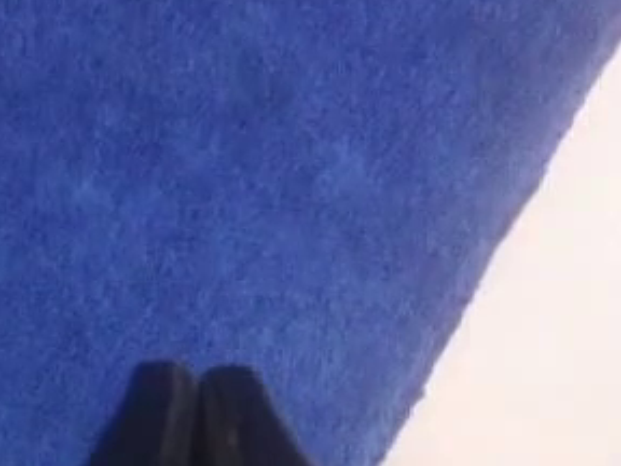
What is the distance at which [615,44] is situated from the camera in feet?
0.633

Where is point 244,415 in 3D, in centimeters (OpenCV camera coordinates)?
(-0.6, 1.7, 10.3)

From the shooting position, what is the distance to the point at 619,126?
0.660ft

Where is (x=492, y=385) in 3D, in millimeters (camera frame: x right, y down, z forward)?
(35, 29, 215)

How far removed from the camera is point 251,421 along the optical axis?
10.2cm

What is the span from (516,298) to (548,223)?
1.6cm

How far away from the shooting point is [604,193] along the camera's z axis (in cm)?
20.6

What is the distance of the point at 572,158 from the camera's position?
0.656ft

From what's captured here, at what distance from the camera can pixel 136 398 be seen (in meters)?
0.106

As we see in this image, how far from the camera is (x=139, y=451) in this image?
0.094 m

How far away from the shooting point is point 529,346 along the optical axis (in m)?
0.214

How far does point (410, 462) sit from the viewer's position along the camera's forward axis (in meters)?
0.215

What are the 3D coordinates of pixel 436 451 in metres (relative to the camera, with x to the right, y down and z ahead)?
(0.024, 0.043, 0.216)
